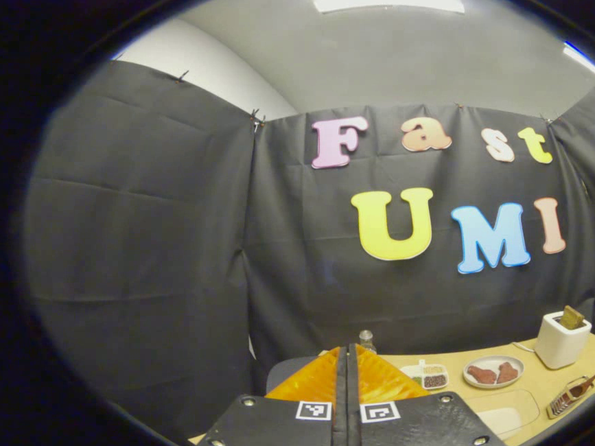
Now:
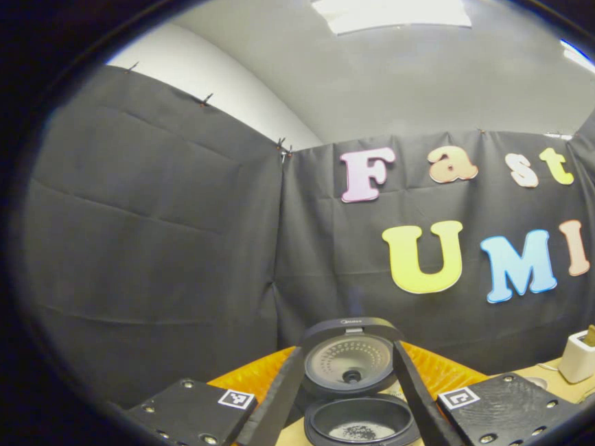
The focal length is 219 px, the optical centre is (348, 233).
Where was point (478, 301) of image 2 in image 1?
[449, 271]
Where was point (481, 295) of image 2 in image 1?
[451, 265]
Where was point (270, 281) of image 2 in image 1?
[240, 249]
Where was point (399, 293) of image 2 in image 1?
[368, 259]
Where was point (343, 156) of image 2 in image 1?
[315, 124]
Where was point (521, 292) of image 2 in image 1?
[493, 265]
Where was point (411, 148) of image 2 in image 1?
[385, 118]
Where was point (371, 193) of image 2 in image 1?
[342, 159]
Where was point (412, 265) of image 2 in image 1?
[381, 230]
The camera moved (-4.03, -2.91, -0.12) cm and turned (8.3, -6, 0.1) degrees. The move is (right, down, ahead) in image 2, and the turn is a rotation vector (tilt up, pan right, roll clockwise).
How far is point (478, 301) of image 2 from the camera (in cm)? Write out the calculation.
Same point in image 1: (449, 271)
Lens distortion: too large to triangulate
Estimated depth ≈ 74.2 cm
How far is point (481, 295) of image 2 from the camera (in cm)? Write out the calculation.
Same point in image 1: (451, 265)
Lens distortion: too large to triangulate
Estimated depth ≈ 74.6 cm
